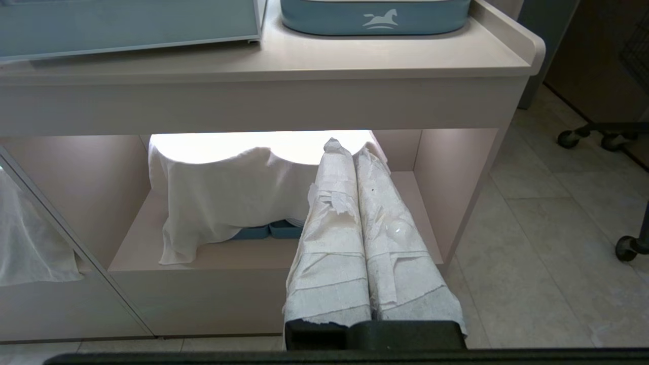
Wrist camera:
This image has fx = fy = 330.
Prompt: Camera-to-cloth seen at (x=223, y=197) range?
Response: about 767 mm

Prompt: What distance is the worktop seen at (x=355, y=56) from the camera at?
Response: about 498 mm

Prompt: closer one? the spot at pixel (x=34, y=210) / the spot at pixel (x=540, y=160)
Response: the spot at pixel (x=34, y=210)

